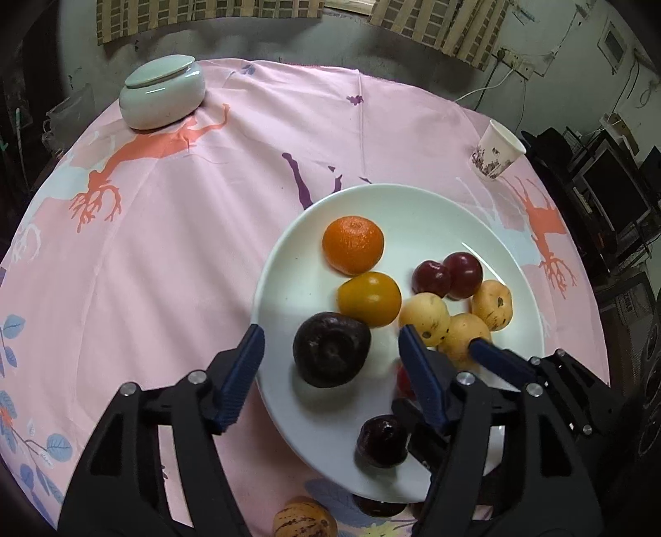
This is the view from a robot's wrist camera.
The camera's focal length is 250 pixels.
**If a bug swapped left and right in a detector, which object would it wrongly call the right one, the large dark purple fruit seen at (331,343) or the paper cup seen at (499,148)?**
The large dark purple fruit.

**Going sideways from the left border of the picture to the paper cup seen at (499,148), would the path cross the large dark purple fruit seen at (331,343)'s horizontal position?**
Yes.

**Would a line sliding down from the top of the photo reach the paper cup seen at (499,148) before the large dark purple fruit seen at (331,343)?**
Yes.

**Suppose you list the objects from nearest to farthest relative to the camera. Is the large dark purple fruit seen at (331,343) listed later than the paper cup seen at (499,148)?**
No.

